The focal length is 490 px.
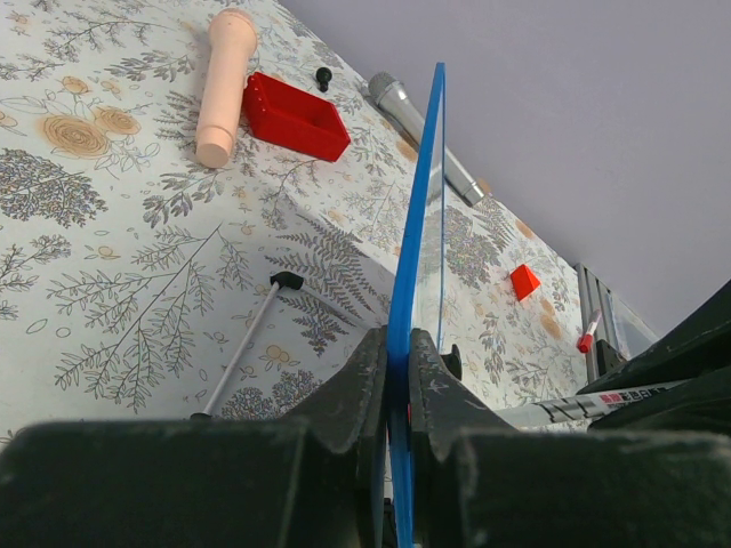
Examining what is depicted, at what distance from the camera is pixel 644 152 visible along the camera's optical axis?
0.722 meters

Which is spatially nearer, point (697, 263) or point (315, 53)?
point (315, 53)

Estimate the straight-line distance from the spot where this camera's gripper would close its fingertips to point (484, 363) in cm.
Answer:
34.3

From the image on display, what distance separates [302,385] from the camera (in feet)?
1.070

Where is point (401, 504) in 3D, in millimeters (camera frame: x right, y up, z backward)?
(11, -70, -148)

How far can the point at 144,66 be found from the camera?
447 millimetres

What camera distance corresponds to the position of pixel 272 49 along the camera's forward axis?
2.059 ft

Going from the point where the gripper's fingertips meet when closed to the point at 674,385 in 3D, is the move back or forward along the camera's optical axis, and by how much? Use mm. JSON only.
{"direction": "forward", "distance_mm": 51}

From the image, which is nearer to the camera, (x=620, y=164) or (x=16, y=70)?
(x=16, y=70)

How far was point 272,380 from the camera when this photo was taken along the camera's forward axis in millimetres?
315

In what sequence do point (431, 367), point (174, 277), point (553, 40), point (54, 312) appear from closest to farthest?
1. point (431, 367)
2. point (54, 312)
3. point (174, 277)
4. point (553, 40)

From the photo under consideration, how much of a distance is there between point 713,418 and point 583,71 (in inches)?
25.32

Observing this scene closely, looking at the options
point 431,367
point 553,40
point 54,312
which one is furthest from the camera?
point 553,40

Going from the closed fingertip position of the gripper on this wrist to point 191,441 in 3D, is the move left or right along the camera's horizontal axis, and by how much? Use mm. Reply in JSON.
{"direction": "left", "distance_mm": 21}

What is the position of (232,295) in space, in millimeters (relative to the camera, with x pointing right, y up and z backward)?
(-89, -14, -340)

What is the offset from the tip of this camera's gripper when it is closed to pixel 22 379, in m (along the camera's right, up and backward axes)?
(-0.167, -0.028, -0.087)

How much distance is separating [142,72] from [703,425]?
1.565 ft

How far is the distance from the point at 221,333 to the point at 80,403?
88 mm

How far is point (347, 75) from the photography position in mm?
733

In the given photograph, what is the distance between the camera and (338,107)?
63.9cm

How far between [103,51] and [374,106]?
1.236 ft

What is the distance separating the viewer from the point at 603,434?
0.107 feet

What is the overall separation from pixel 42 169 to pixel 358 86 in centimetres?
50.4

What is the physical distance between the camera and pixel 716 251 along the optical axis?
2.496 feet

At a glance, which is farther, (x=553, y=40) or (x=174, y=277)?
(x=553, y=40)

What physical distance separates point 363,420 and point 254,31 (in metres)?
0.536

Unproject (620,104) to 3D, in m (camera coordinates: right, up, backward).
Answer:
(0.379, 0.252, -0.700)
